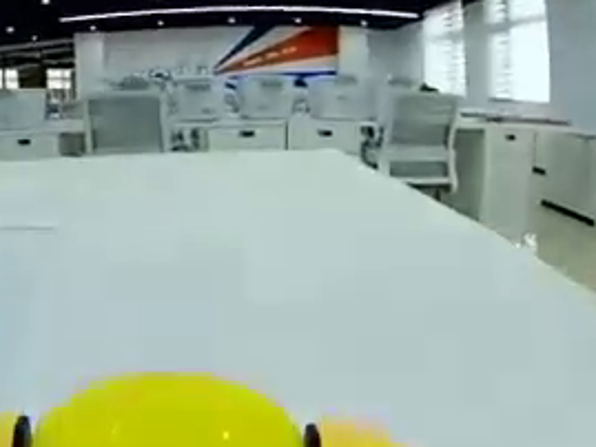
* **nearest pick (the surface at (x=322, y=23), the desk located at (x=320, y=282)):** The desk located at (x=320, y=282).
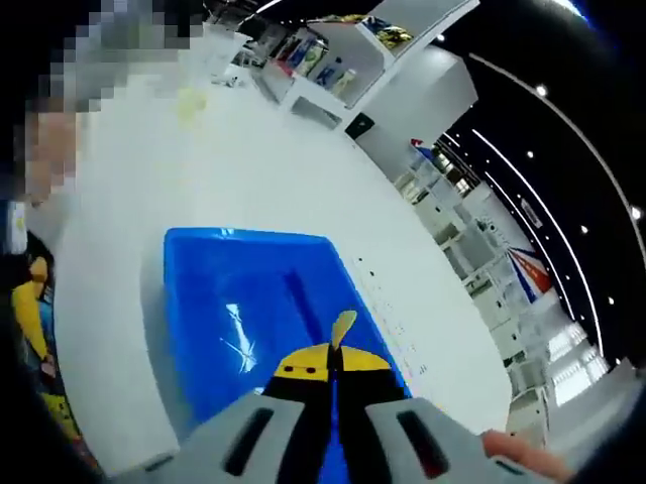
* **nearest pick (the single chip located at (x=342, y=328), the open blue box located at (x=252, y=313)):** The single chip.
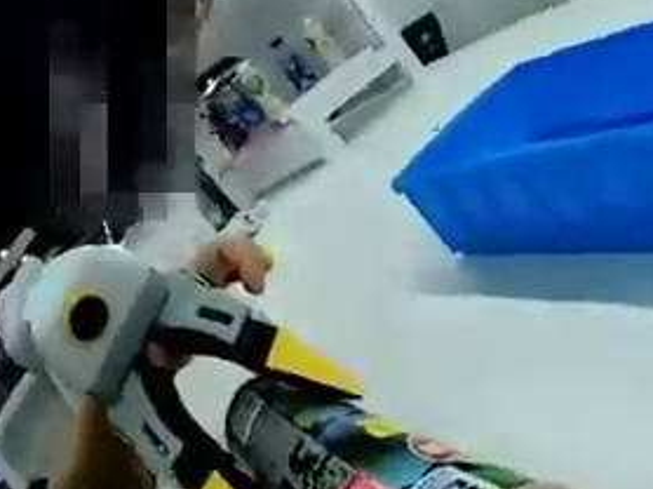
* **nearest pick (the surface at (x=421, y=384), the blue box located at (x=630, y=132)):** The blue box located at (x=630, y=132).
